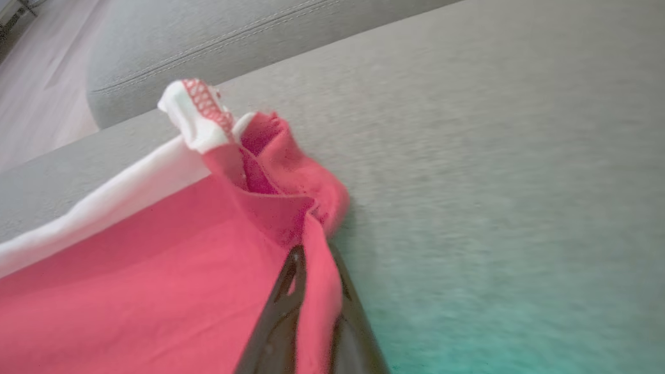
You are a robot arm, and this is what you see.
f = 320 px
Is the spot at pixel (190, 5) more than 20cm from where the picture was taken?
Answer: Yes
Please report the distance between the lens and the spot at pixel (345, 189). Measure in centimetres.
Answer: 12.2cm.
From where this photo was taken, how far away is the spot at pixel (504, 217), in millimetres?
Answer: 103mm or so.
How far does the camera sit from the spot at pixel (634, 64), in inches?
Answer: Maybe 5.1in.
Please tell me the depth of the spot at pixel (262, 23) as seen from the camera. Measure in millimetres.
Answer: It's roughly 329mm from the lens.
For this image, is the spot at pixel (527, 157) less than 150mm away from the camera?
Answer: Yes
